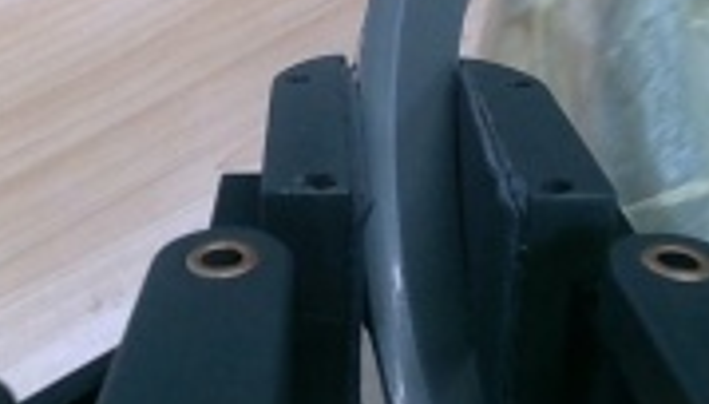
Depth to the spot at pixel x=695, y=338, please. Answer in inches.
~2.6in

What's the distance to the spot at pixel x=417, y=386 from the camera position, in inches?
~3.5in

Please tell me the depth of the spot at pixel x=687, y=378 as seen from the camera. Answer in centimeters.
~6.3cm

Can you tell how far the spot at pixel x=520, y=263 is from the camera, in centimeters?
~8.2cm

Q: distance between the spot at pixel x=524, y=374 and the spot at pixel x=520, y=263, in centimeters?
~1.2cm

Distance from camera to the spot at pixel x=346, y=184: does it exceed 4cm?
Yes

